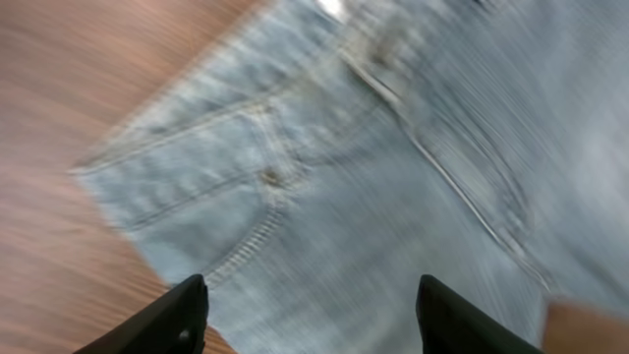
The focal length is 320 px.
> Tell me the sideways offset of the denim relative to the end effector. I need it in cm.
4.0 centimetres right
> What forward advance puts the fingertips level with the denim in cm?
about 12.8 centimetres
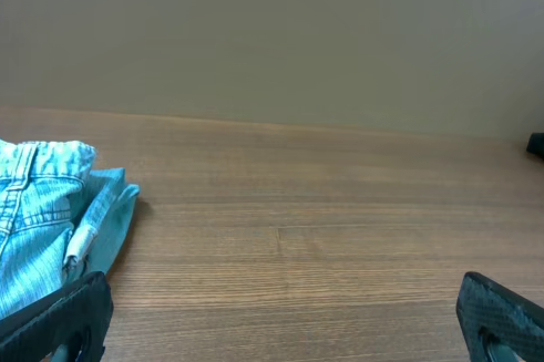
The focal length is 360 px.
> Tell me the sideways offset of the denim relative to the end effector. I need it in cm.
18.2 centimetres left
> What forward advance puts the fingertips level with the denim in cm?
about 14.2 centimetres
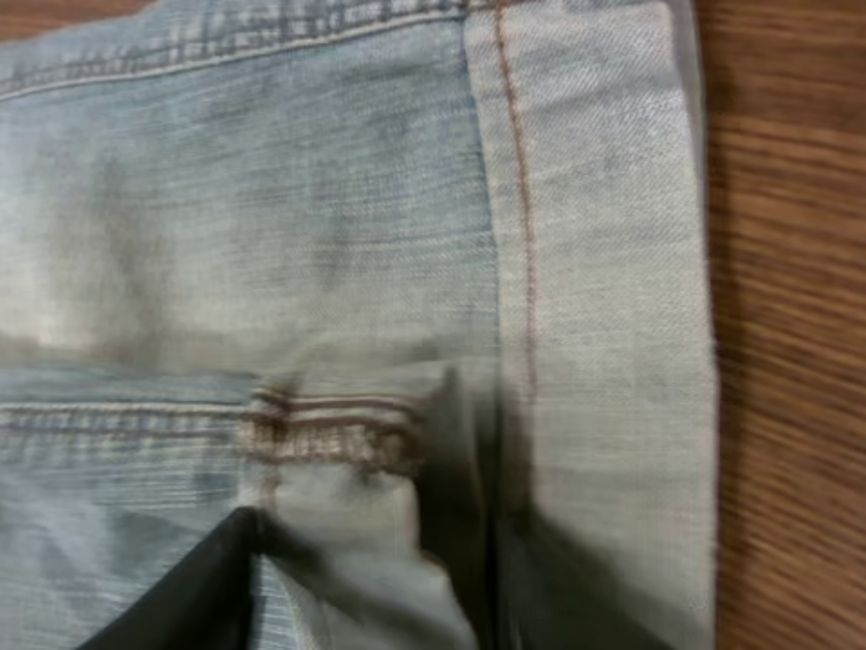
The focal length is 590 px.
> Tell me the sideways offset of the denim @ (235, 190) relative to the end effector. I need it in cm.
3.6 centimetres left
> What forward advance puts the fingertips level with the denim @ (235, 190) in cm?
about 6.5 centimetres
